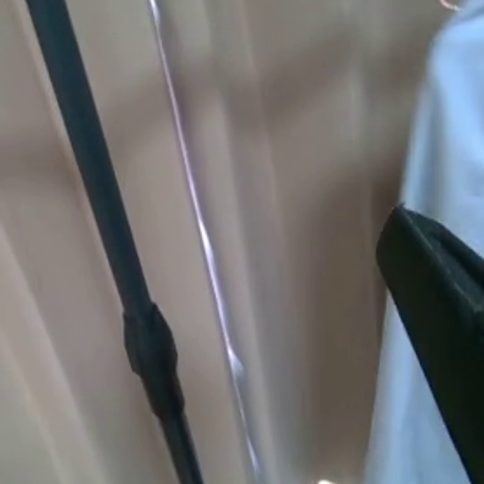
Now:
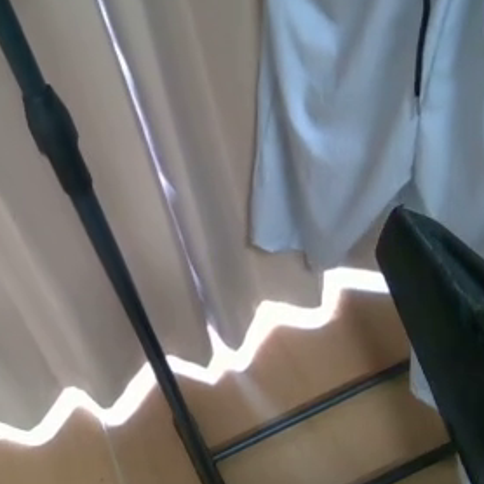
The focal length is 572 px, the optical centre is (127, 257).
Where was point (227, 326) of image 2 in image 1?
out of view
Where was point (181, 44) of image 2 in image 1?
[271, 225]
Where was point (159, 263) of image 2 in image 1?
[217, 439]
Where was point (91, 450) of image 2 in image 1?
out of view
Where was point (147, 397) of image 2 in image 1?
out of view
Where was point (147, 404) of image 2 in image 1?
out of view
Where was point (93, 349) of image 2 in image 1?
out of view
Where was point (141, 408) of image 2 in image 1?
out of view
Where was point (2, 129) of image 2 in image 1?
[74, 295]
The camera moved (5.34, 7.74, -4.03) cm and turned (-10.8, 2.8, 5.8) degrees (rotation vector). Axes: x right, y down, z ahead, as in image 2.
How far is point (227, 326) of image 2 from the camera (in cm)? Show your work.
Match in image 1: out of view, so can't triangulate
Depth: about 100.5 cm
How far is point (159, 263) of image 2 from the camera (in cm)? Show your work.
Match in image 1: (217, 439)
Lens distortion: small
Corrected for the turn = (217, 439) rotated by (10.8, -2.8, -5.8) degrees = (197, 317)
Shift in y = 317 - 263 = 54 px
Pixels from centre = 317 - 257 = 60 px
Depth = (focal length * move down - pixels from centre * move ahead) / shift = (572 * 7.74 - 60 * (-4.03)) / 54 = (4427.28 - (-241.8)) / 54 = 4669.08 / 54 = 86.5 cm
